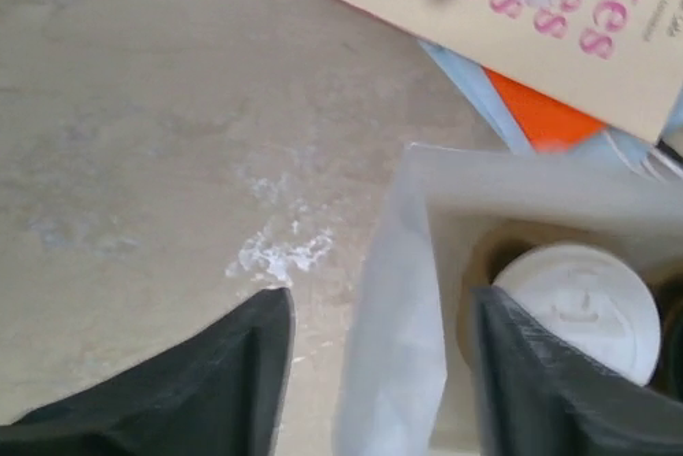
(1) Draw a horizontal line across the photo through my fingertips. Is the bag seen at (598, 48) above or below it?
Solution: above
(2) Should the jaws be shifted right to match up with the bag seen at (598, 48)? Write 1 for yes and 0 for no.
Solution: 1
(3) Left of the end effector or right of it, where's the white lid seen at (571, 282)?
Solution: right
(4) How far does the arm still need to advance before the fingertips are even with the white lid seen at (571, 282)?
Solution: 83 mm
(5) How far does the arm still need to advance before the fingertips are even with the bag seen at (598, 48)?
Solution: 266 mm
